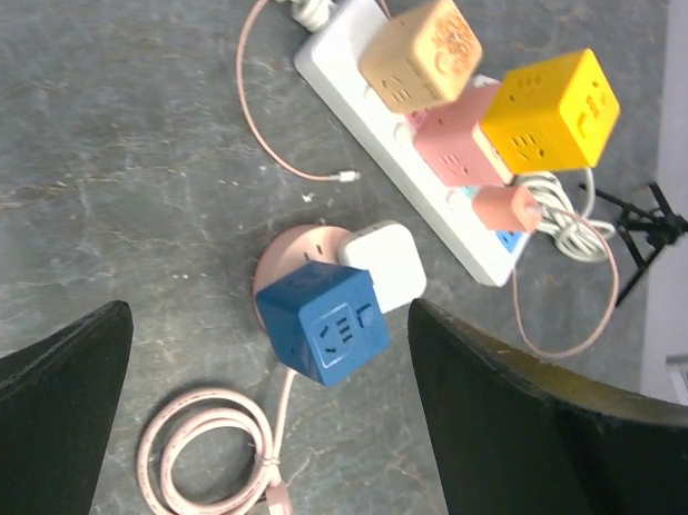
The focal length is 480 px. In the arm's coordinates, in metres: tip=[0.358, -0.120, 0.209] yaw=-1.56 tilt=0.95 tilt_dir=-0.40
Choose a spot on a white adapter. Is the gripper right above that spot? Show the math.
White adapter: pixel (379, 248)
Going straight down, the gripper lands at: (125, 267)
Gap right in the image ≈ 0.173 m
Gap up in the image ≈ 0.010 m
Image right, in the arm's axes = (cos(yaw), sin(yaw)) = (cos(-1.56), sin(-1.56)) = (0.011, -1.000)
Image up, in the arm's axes = (-sin(yaw), cos(yaw)) = (1.000, 0.011)
Move = gap right × image right + gap up × image up = 0.173 × (0.011, -1.000) + 0.010 × (1.000, 0.011) = (0.012, -0.173) m
New position = tip + move = (0.358, -0.120) + (0.012, -0.173) = (0.370, -0.293) m
Length of the move = √(0.012² + (-0.173)²) = 0.173 m
Lined up (within 0.02 m)? 0.173 ≥ 0.02, so no
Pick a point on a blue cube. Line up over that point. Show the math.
Blue cube: pixel (320, 312)
Going straight down, the gripper lands at: (125, 267)
Gap right in the image ≈ 0.098 m
Gap up in the image ≈ -0.026 m
Image right, in the arm's axes = (cos(yaw), sin(yaw)) = (cos(-1.56), sin(-1.56)) = (0.011, -1.000)
Image up, in the arm's axes = (-sin(yaw), cos(yaw)) = (1.000, 0.011)
Move = gap right × image right + gap up × image up = 0.098 × (0.011, -1.000) + (-0.026) × (1.000, 0.011) = (-0.025, -0.098) m
New position = tip + move = (0.358, -0.120) + (-0.025, -0.098) = (0.333, -0.218) m
Length of the move = √((-0.025)² + (-0.098)²) = 0.101 m
Lined up to begin with (within 0.02 m)? 0.101 ≥ 0.02, so no
